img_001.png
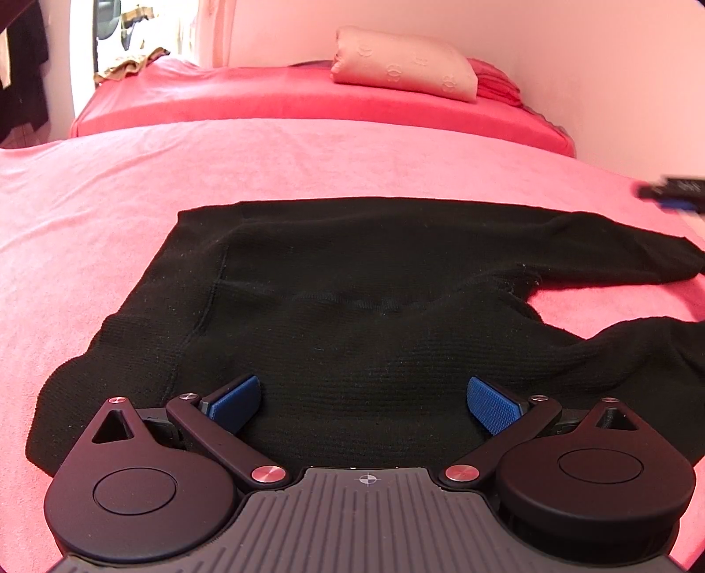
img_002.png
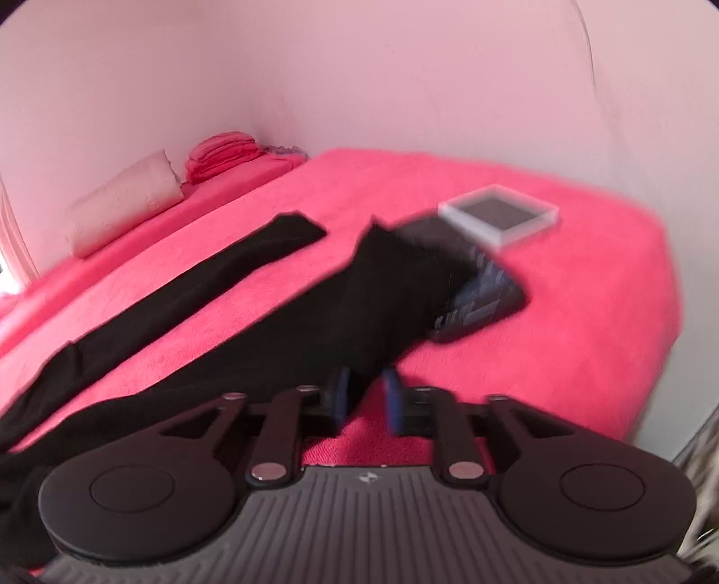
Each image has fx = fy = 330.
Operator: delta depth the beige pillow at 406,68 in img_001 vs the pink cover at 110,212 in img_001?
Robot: 23.1 inches
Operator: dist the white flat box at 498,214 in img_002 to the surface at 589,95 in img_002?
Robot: 10.9 inches
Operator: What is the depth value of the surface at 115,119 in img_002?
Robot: 45.0 inches
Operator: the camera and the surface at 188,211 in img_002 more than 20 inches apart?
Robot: yes
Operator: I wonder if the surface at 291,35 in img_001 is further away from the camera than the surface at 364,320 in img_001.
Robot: yes
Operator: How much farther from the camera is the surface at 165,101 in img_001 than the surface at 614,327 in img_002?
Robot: 21.4 inches
